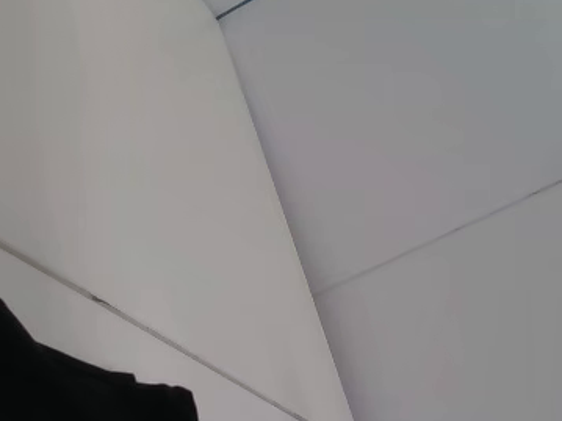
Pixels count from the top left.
Query: Find the real distance, not the image one, between the spot at pixel column 130, row 240 and the spot at pixel column 511, row 30. I need it in cm.
Result: approx. 55.2 centimetres
Query: Which of the spot at pixel column 415, row 345 and the spot at pixel column 64, row 243 is at the greater distance from the camera?
Result: the spot at pixel column 415, row 345
Query: What's the distance between the spot at pixel column 365, row 277 and the spot at pixel column 495, row 268 (cm)?
Result: approx. 13.0 centimetres
Query: How far from the spot at pixel column 218, row 60 is the spot at pixel column 415, row 345 (cm)?
Result: approx. 38.7 centimetres
Query: Which is farther out, the spot at pixel column 218, row 60 or the spot at pixel column 495, row 268?
Result: the spot at pixel column 218, row 60
